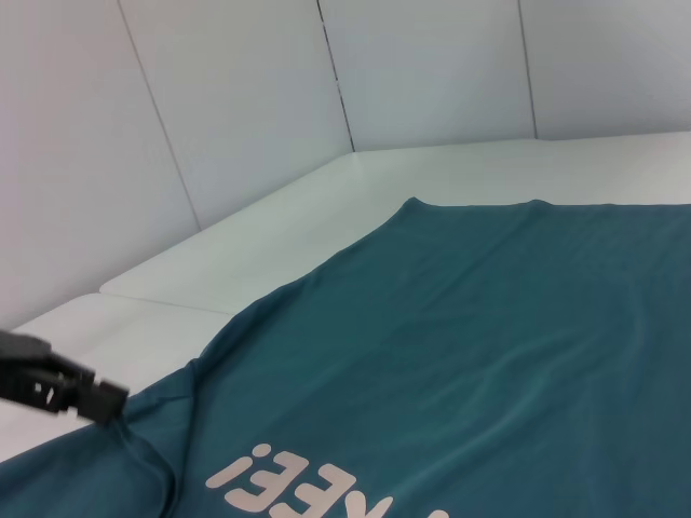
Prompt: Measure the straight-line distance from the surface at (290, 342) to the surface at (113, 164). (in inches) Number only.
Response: 19.8

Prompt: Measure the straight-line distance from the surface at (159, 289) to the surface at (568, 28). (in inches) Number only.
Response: 26.4

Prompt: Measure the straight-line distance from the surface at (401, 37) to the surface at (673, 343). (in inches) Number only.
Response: 31.5

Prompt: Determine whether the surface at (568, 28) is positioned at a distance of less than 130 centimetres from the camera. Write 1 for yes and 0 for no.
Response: 1

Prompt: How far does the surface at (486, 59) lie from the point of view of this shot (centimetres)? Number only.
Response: 103.1

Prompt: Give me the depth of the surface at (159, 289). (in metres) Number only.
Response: 0.860

